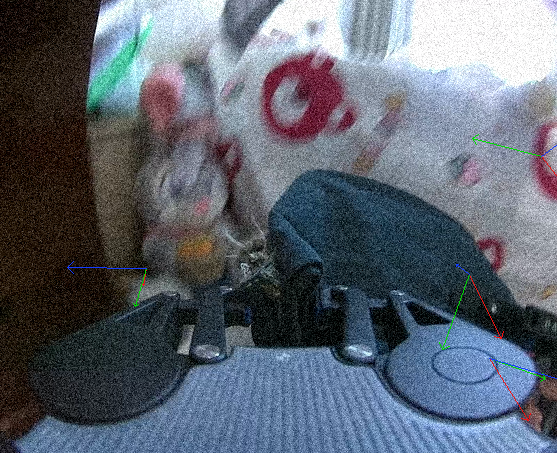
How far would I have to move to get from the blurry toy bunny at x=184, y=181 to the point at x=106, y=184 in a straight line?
15.8 cm
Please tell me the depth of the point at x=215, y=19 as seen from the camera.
65.2 cm
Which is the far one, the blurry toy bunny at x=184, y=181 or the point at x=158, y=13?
the point at x=158, y=13
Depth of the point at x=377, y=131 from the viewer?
45.4 cm
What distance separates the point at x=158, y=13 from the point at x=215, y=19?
19.7 cm
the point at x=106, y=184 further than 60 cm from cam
no
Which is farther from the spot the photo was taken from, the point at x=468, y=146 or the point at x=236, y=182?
the point at x=236, y=182
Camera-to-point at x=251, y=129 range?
54.4 cm
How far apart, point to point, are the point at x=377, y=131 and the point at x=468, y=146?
18.2 cm
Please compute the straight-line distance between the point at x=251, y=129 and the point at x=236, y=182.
11.9 cm
